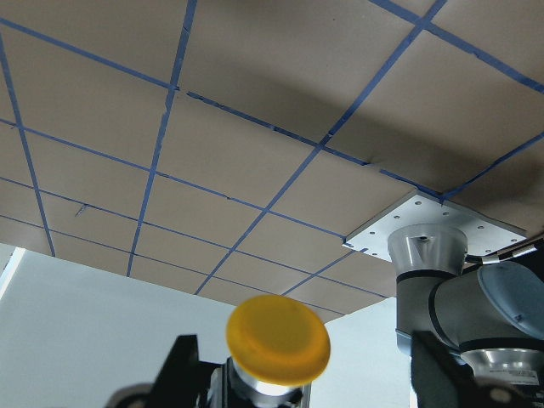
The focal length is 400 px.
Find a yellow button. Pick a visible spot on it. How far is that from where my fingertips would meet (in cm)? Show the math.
Where the fingertips would meet: pixel (303, 347), depth ≈ 16.0 cm
Yellow button: pixel (278, 342), depth ≈ 19.8 cm
Ahead = object depth - fingertip depth = 19.8 - 16.0 = 3.8 cm
Right of the fingertips ≈ -1.0 cm
Down from the fingertips ≈ 1.1 cm
Distance = sqrt(ahead^2 + right^2 + down^2) = sqrt(3.8^2 + (-1.0)^2 + 1.1^2) = 4.1 cm
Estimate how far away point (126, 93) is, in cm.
58.9
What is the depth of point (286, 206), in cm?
78.3
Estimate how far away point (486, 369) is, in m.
0.531
